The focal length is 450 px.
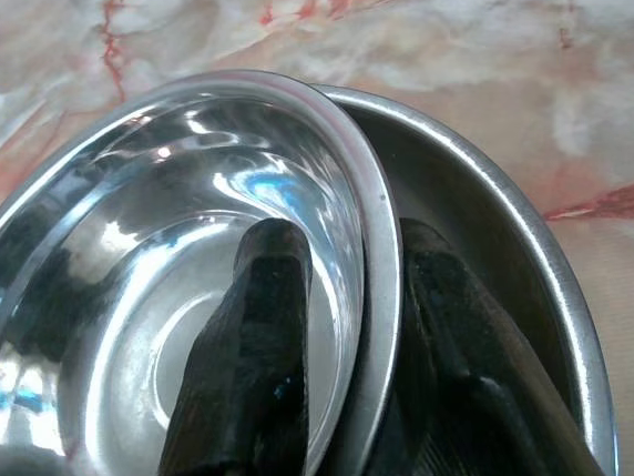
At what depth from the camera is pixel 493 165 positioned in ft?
0.40

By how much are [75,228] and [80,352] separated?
4.1 cm

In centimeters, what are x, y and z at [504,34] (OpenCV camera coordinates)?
(7.7, -8.3, 18.5)

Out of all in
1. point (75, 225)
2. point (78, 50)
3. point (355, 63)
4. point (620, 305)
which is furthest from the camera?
point (78, 50)

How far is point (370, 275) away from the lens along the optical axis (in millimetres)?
73

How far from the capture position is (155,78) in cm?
24.3

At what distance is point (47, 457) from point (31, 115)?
8.40 inches

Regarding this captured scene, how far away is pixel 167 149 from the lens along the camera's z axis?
14.0 centimetres

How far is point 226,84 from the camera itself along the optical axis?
0.12m

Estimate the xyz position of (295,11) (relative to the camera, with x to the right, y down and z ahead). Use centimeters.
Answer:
(-1.2, -11.9, 23.7)

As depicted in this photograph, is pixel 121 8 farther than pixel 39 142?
Yes

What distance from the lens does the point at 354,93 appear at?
16.1 centimetres

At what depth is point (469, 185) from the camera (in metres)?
0.12

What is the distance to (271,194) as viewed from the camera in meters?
0.14

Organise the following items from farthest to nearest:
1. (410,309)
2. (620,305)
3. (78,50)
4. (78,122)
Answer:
1. (78,50)
2. (78,122)
3. (620,305)
4. (410,309)

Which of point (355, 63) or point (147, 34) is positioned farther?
point (147, 34)

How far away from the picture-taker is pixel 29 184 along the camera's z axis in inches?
5.56

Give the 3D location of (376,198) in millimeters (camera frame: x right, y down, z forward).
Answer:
(11, -7, 81)

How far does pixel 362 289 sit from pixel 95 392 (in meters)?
0.11

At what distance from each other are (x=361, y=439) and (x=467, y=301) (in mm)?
24

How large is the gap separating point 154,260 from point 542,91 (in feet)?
0.50

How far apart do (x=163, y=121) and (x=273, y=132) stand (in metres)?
0.04

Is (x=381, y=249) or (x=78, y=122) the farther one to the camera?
(x=78, y=122)
